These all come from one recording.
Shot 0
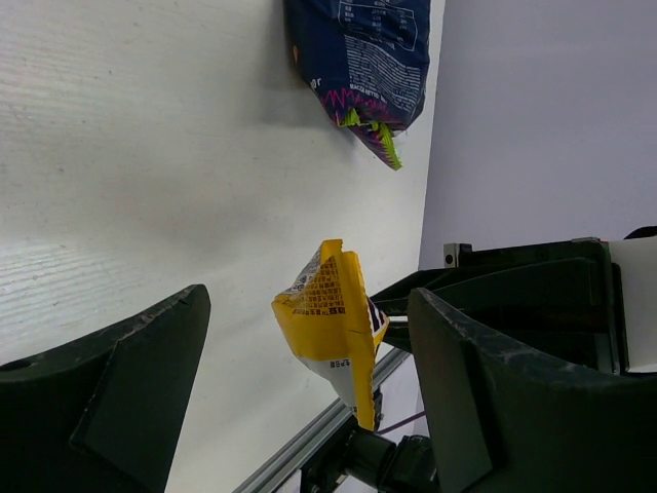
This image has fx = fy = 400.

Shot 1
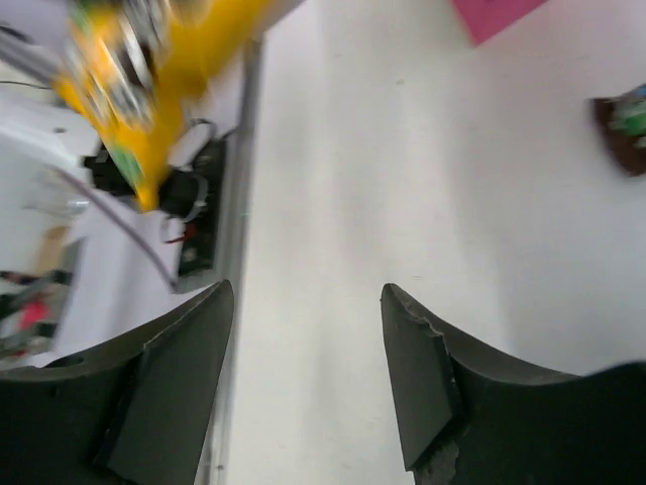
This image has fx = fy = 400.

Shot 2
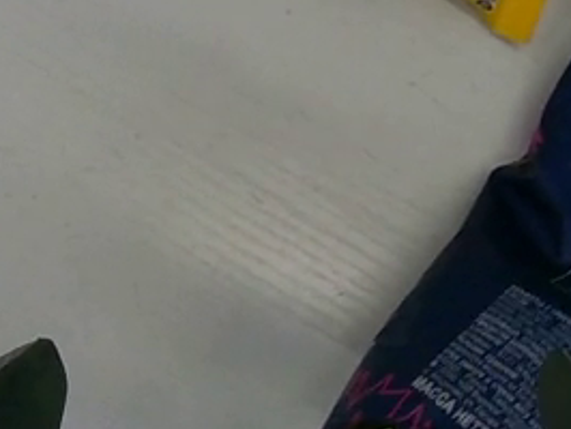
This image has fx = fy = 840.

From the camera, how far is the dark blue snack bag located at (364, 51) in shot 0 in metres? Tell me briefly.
Looks like 0.294 meters.
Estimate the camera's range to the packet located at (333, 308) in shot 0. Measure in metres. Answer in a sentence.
It's 0.155 meters away.
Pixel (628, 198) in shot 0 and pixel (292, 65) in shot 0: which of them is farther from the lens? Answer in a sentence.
Pixel (628, 198) in shot 0 is farther.
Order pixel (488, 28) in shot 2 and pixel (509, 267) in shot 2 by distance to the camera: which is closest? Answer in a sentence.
That's pixel (509, 267) in shot 2.
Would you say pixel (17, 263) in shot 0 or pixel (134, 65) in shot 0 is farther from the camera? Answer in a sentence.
I think pixel (134, 65) in shot 0.
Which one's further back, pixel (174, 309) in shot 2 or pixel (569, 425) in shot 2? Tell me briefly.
pixel (174, 309) in shot 2
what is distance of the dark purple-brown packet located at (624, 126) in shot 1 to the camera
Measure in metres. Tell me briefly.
Around 0.225 meters.
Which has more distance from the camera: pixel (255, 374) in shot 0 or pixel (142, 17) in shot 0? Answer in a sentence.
It's pixel (255, 374) in shot 0.
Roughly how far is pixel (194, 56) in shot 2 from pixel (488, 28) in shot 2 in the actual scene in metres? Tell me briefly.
Approximately 0.105 meters.
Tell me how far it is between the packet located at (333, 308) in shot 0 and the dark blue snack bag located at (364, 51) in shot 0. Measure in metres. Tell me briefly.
0.220 meters
